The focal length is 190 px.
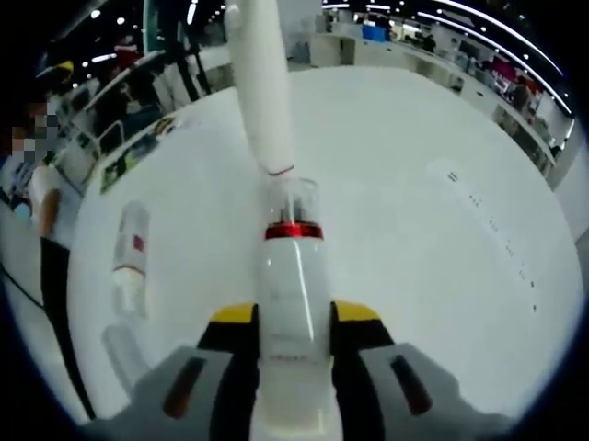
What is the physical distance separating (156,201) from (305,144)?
0.193 meters

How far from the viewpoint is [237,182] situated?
0.190 meters

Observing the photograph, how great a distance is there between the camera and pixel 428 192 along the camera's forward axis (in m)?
0.168

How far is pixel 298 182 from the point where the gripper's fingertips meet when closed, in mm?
84

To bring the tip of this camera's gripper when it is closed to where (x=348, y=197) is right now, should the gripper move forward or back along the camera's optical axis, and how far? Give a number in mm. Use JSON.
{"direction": "forward", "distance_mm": 42}

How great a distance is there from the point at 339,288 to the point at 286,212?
0.065 meters

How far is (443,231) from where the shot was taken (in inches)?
5.62

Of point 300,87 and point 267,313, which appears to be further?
point 300,87

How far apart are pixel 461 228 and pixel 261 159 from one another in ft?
0.663

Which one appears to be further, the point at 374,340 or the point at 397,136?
the point at 397,136

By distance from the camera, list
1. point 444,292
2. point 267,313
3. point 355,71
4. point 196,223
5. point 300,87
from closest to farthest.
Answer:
point 267,313, point 444,292, point 196,223, point 300,87, point 355,71

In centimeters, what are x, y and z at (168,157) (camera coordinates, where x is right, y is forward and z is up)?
(-19.4, 23.8, 9.3)

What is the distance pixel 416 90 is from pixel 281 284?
567mm

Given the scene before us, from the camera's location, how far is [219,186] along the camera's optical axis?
7.49 inches

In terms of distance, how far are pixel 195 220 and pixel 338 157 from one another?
0.531 feet

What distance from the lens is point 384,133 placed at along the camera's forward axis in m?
0.227

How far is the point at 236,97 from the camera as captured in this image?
335 millimetres

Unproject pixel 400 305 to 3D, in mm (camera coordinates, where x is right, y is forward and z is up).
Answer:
(76, 115, -63)

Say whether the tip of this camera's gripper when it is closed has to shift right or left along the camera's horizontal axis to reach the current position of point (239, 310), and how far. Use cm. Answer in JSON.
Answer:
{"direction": "left", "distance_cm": 4.0}

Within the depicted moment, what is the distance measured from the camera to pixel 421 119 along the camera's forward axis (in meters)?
0.256

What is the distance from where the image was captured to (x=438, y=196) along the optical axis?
16.5 cm

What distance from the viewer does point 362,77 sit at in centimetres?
38.6

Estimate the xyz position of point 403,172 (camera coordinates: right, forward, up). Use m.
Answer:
(0.119, 0.185, 0.051)

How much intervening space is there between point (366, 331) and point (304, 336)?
0.029 m

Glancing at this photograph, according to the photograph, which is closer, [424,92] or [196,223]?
[196,223]

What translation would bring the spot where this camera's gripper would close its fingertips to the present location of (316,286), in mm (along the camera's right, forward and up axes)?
(-1, -32, 20)

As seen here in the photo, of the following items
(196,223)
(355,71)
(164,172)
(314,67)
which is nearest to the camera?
(196,223)
